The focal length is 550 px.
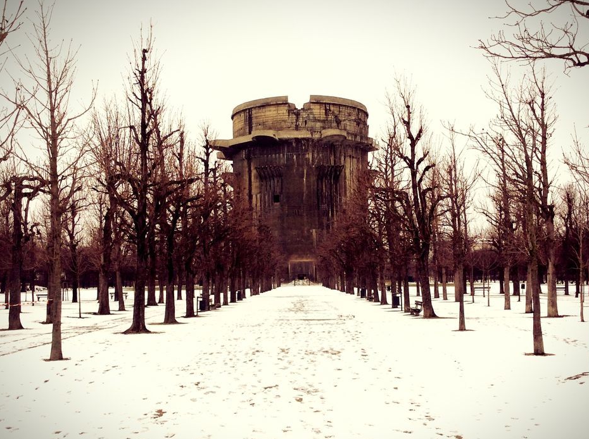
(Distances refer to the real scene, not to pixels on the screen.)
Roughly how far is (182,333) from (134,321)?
2.22 meters

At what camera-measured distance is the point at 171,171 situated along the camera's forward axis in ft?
96.4

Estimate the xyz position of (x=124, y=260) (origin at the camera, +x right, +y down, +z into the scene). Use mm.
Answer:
(-17263, 4238, 56432)

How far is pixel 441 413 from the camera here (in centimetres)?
846

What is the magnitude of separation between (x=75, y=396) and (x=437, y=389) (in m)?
6.72

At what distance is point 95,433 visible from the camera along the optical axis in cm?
770

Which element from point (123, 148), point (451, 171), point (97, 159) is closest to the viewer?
point (97, 159)

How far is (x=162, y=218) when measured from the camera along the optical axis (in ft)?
89.6

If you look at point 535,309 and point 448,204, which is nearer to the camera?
point 535,309

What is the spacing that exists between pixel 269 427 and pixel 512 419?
11.7ft

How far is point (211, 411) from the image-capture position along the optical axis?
880 centimetres

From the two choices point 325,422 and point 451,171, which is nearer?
point 325,422

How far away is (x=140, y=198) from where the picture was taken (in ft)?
73.0

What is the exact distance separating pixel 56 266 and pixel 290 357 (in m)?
6.77

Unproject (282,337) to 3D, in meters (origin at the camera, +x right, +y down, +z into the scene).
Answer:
(-0.44, 4.22, 19.64)

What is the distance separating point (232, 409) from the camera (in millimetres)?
8888

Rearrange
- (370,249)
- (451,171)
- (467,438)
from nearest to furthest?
(467,438)
(451,171)
(370,249)

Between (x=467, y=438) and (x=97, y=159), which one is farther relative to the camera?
(x=97, y=159)

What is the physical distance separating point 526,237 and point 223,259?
87.4 ft

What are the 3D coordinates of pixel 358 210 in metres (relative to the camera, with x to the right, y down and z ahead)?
(4.79, -0.67, 41.20)

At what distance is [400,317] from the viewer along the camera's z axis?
1139 inches

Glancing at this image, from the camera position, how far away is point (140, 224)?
23.0m

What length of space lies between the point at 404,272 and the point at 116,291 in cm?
3165
